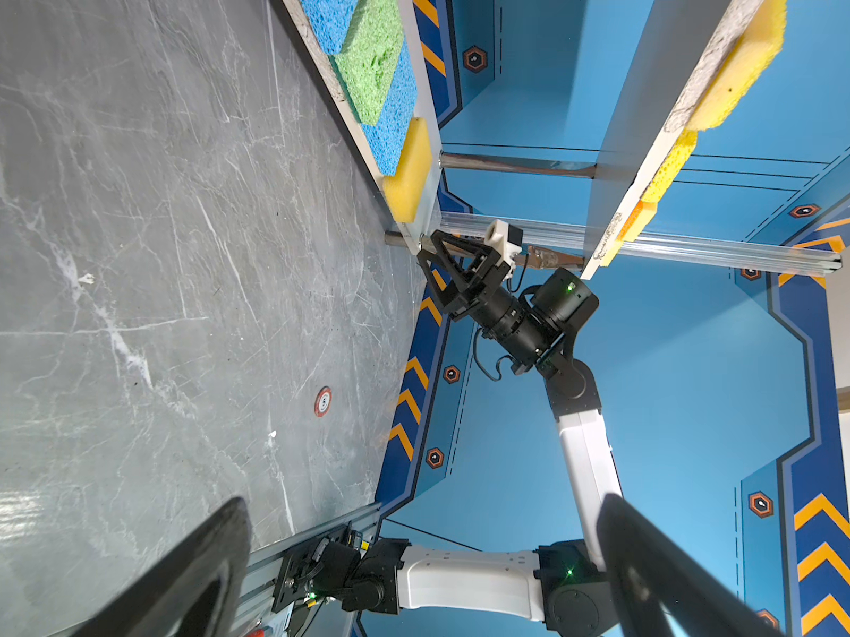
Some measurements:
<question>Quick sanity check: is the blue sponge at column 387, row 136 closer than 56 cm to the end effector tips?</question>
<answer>yes</answer>
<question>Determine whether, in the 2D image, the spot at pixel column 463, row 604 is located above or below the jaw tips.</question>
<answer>below</answer>
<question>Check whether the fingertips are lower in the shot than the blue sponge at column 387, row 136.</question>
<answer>yes</answer>
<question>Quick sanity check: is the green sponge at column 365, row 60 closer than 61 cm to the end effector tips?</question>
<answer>yes</answer>
